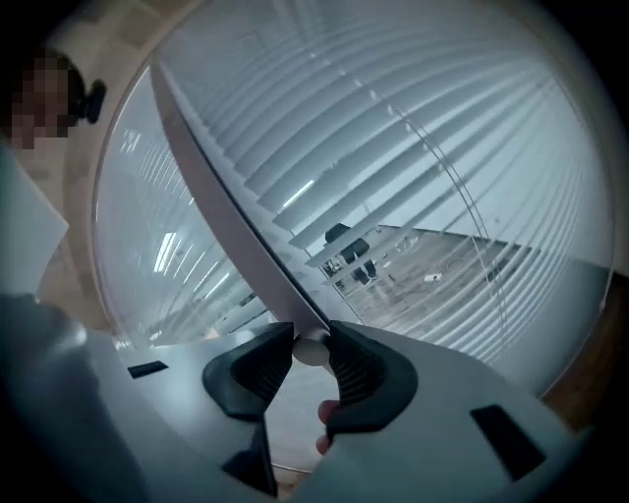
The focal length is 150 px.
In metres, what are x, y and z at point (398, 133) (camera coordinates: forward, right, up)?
(0.100, 0.076, 0.103)

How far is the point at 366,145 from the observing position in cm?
10.6

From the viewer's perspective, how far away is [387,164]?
107 millimetres

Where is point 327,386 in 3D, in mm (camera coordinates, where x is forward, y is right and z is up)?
(172, 22, -204)

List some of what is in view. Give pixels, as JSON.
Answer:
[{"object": "tilt wand", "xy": [221, 187]}]

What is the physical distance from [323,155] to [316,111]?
48 mm

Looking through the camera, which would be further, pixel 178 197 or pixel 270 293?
pixel 178 197

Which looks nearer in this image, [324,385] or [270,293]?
[270,293]

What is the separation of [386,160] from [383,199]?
34 millimetres

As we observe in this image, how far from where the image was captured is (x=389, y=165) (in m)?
0.107

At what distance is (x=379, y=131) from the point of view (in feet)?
0.336

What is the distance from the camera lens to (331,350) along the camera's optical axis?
90 millimetres

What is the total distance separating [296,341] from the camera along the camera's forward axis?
9.0 cm

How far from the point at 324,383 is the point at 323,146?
0.955 feet

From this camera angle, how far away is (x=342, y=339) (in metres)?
0.080

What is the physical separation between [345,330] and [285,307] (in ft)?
0.144

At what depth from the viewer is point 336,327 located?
86 mm

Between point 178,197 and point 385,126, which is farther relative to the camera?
point 178,197
